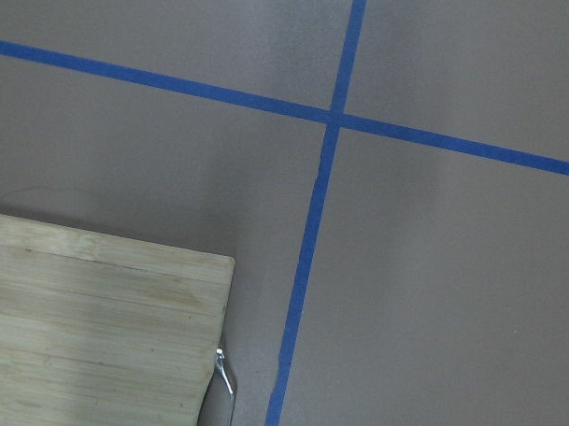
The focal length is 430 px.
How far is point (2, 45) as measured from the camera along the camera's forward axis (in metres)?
0.319

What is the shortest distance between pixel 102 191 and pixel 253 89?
0.136 meters

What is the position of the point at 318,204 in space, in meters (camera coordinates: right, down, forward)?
(0.025, -0.007, 0.326)

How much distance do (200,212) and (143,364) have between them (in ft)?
0.372

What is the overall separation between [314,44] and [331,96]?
0.042 m

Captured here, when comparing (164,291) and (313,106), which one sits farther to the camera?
(313,106)

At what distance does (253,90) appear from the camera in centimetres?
32.6

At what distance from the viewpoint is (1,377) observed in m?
0.294

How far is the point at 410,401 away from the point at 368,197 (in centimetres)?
15.8

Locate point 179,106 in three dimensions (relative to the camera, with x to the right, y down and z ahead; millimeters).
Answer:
(-78, -79, 323)

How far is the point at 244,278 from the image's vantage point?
12.70 inches

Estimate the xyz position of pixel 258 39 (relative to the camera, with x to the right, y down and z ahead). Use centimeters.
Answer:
(-2.0, -13.2, 32.7)

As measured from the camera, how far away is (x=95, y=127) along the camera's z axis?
0.320m

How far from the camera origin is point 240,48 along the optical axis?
0.326m

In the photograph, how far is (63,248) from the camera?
29.9 centimetres

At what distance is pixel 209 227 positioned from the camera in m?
0.322

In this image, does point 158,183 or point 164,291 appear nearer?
point 164,291

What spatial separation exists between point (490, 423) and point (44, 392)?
0.326m

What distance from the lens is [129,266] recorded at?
11.82 inches

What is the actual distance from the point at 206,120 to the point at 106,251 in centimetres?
11.9

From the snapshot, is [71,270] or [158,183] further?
[158,183]
